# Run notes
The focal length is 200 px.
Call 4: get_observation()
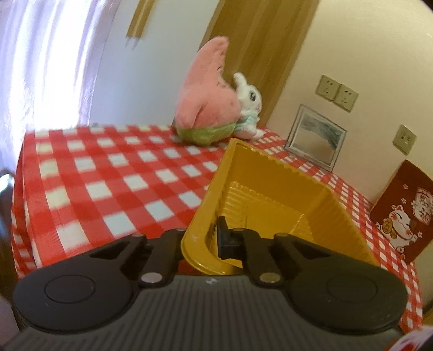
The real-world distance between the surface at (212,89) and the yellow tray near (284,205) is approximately 0.259 metres.
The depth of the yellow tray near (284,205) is 0.333 metres.
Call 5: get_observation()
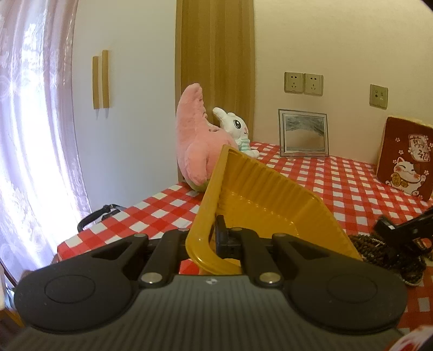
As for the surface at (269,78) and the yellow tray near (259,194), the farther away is the surface at (269,78).
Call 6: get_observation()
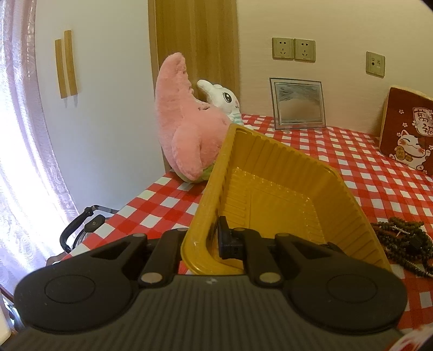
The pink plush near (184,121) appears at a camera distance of 0.328 metres.
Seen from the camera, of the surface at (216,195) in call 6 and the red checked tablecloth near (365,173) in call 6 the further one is the red checked tablecloth near (365,173) in call 6.
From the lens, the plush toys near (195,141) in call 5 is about 0.420 metres away.
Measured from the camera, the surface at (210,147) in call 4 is 0.455 metres away.
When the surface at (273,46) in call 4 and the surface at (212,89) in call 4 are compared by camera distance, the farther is the surface at (273,46) in call 4.
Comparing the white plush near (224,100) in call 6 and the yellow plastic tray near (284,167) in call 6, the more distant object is the white plush.
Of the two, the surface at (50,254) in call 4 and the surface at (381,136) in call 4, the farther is the surface at (381,136) in call 4.
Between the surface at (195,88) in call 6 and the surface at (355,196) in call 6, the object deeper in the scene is the surface at (195,88) in call 6.
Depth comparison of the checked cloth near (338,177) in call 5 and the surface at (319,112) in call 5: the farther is the surface at (319,112) in call 5.
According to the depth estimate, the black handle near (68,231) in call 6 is 0.382 metres from the camera.
